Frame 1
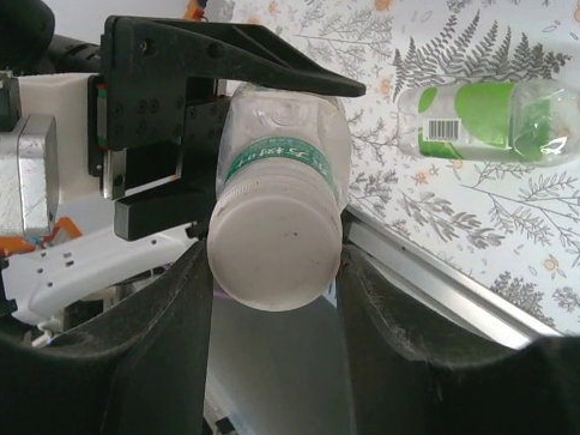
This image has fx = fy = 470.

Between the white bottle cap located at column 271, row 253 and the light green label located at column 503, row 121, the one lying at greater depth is the light green label.
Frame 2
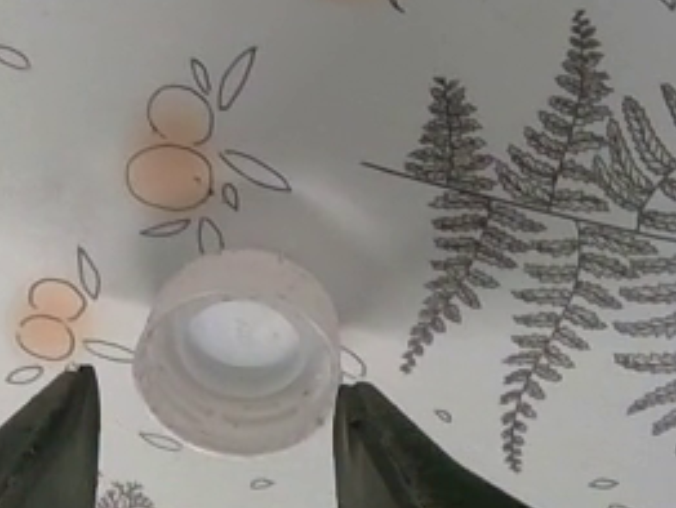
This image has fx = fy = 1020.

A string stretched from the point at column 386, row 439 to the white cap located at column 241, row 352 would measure 3.9 centimeters.
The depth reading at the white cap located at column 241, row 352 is 14.8 centimeters.
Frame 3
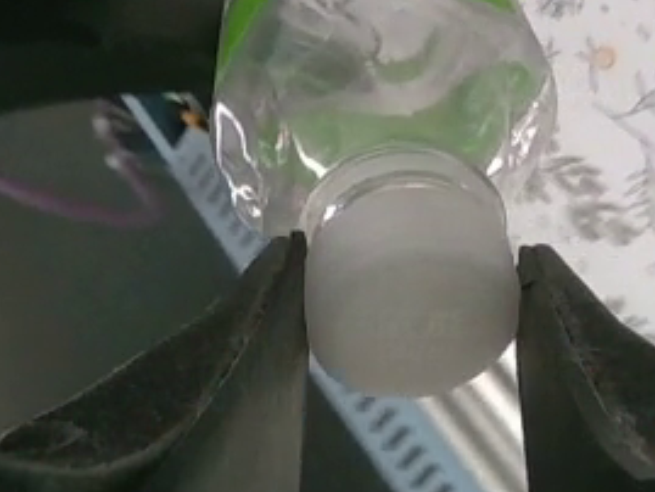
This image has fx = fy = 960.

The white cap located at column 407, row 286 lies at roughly 13.8 centimeters from the camera.
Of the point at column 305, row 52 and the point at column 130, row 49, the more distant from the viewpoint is the point at column 130, row 49.
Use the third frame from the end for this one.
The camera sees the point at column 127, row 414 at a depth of 6.9 centimeters.
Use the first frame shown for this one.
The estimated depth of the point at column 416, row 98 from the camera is 36.4 centimeters.
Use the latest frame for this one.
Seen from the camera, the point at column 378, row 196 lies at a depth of 14.0 centimeters.
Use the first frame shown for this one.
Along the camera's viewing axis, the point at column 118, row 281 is 49.3 centimeters out.
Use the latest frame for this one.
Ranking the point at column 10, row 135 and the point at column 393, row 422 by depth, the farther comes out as the point at column 10, row 135.
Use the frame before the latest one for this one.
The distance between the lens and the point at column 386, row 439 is 11.6 centimeters.
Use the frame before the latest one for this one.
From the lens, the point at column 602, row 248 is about 15.4 centimeters away.
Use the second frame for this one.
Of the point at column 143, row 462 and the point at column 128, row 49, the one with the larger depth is the point at column 143, row 462.
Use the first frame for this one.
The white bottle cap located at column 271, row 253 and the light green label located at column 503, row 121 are 23.4 centimeters apart.
